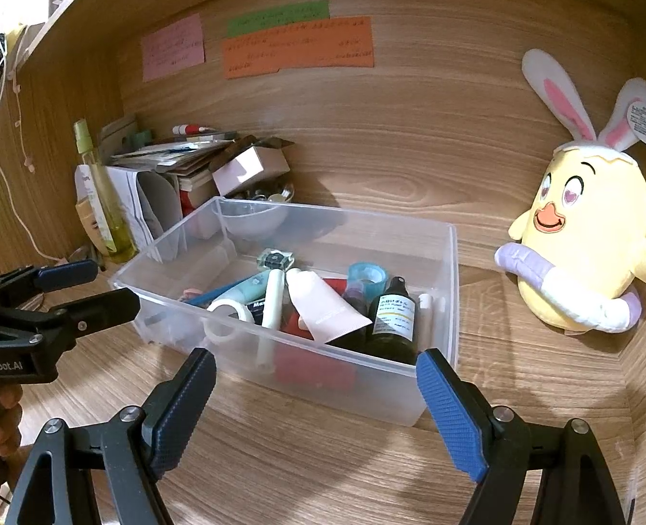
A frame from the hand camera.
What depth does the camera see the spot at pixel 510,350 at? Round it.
Approximately 22 centimeters.

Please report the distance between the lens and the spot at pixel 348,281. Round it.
I'd say 28 centimeters.

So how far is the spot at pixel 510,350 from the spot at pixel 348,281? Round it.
Approximately 16 centimeters.

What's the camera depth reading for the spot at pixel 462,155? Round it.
Approximately 30 centimeters.

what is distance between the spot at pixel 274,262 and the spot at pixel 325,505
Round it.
roughly 24 centimeters

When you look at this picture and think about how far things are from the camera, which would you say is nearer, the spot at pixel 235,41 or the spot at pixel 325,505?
The spot at pixel 325,505 is nearer.

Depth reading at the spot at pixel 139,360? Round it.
The camera is 23 centimeters from the spot at pixel 139,360.

